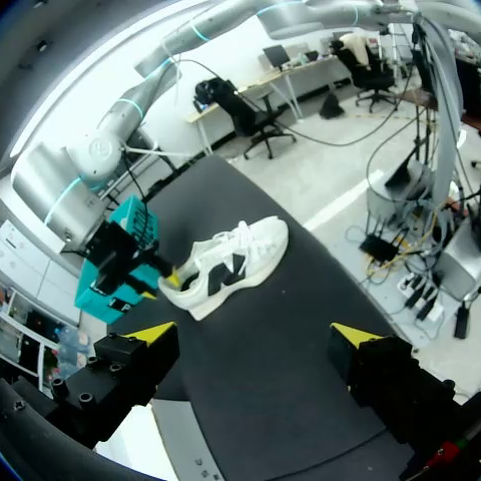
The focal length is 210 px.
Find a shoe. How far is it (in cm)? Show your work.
Location: (225, 265)
Opposite edges: (169, 298), (287, 227)
Span in pixels = √((287 − 169)² + (298 − 227)²) = 138 px
Physical span ≈ 27.7 cm
Distance = focal length × physical span / span in pixels = 210 × 27.7 / 138 = 42.2 cm
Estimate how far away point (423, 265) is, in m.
0.81
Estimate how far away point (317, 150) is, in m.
1.98
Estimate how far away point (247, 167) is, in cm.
233.8
